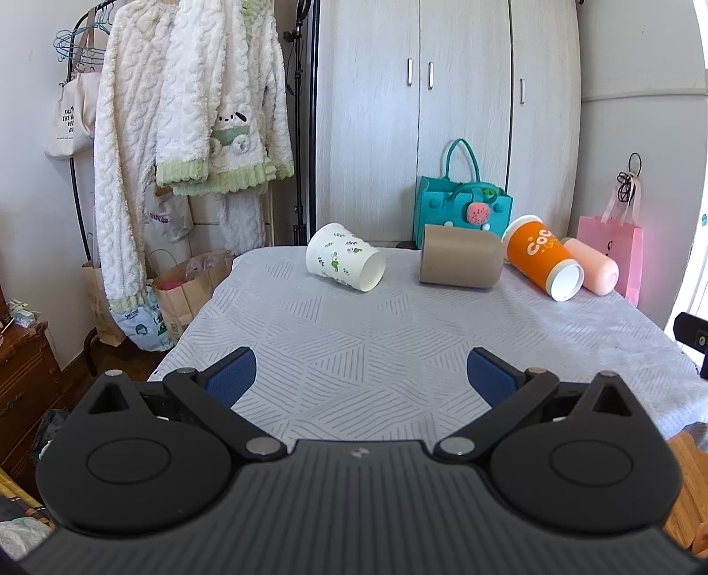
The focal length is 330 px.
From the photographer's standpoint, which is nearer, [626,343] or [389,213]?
[626,343]

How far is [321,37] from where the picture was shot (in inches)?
33.86

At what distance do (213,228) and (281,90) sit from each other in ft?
2.020

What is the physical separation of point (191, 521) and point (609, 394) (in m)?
0.107

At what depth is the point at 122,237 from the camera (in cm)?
69.4

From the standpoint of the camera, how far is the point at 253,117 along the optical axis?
721mm

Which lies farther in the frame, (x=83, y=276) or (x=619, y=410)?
(x=83, y=276)

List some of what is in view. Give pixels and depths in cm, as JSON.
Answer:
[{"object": "taupe cup", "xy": [462, 262], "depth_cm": 38.9}, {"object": "cloth-covered table", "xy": [376, 354], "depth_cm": 28.6}, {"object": "wardrobe", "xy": [443, 111], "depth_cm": 98.6}, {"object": "teal felt bag", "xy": [462, 208], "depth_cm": 91.3}, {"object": "pink cup", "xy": [595, 266], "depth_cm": 39.9}, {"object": "white leaf-print paper cup", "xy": [344, 257], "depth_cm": 38.2}]

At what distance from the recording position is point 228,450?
0.196 ft

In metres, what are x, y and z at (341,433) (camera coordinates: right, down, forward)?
(-0.011, 0.105, 0.201)

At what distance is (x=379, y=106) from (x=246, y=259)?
0.764 m

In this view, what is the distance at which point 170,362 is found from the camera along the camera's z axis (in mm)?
246

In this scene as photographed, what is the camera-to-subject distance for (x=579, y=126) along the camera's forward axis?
1.013 meters

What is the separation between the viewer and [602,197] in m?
0.966

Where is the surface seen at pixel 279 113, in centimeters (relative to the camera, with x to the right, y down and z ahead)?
(-24.2, -49.6, 90.9)

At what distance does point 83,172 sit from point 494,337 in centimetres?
145.0

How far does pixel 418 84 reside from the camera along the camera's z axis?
945mm

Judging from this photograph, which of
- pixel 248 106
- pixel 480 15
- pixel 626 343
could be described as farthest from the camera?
pixel 480 15
